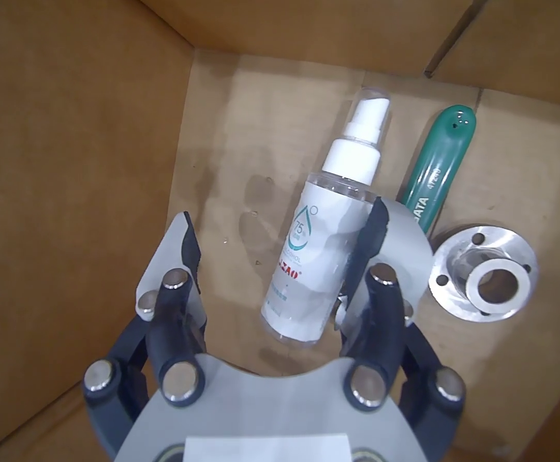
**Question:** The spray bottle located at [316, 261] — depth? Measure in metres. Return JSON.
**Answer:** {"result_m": 0.127}

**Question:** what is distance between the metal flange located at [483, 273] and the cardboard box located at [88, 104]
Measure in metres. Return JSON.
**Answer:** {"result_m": 0.210}

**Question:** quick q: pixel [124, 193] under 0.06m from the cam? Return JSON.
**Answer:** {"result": false}

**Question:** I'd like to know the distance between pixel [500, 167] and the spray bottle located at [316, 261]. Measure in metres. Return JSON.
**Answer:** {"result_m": 0.114}

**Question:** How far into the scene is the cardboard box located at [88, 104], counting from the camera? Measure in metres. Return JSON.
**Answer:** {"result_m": 0.111}

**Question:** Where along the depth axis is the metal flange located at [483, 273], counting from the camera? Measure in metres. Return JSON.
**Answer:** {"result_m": 0.120}

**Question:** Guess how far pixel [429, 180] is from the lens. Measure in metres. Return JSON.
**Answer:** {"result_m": 0.131}

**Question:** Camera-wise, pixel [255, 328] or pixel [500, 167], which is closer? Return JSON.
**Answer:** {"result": "pixel [500, 167]"}

